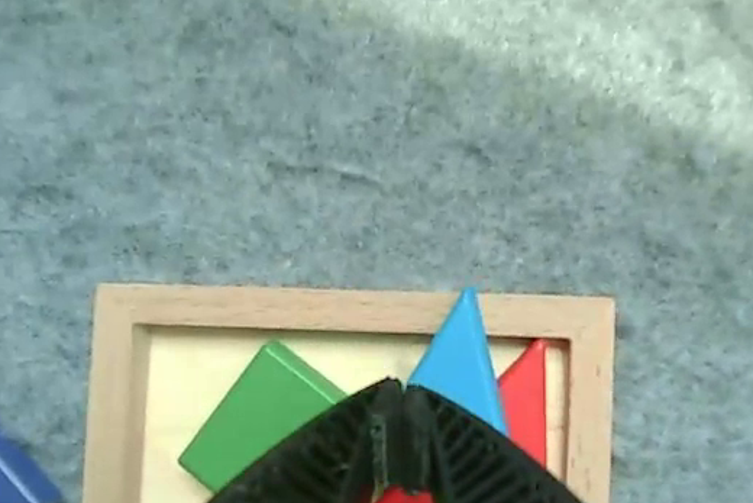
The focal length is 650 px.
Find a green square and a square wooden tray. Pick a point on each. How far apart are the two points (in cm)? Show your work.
Green square: pixel (280, 392), depth ≈ 14.2 cm
Square wooden tray: pixel (171, 344), depth ≈ 15.8 cm
Offset in the image plane ≈ 3.2 cm
Depth offset = 15.8 - 14.2 = 1.6 cm
Total distance = √(offset in the image plane² + depth offset²) = √(3.2² + 1.6²) = 3.6 cm
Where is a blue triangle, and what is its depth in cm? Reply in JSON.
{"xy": [3, 477], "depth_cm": 15.3}
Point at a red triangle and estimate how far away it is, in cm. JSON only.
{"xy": [522, 384], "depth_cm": 14.3}
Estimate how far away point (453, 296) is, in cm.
14.7
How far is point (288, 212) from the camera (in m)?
0.160
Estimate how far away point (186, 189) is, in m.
0.162
